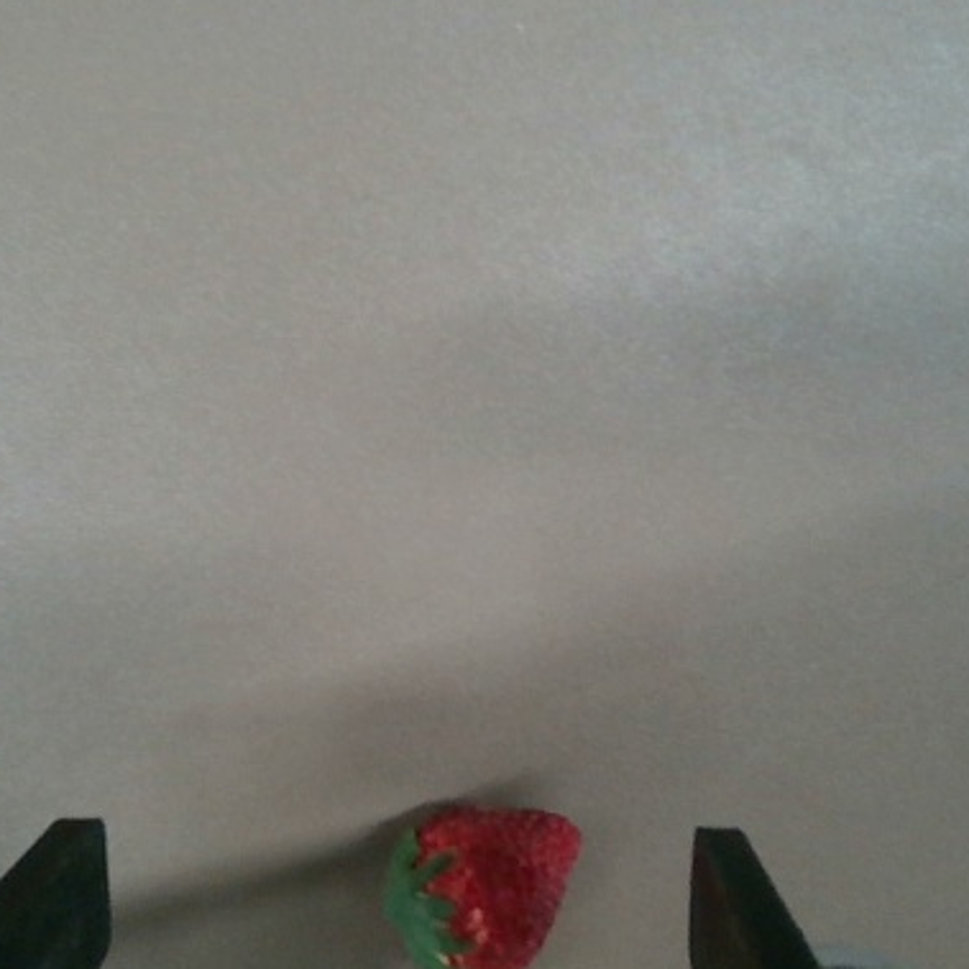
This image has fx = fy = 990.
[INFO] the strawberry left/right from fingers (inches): right: 0.6
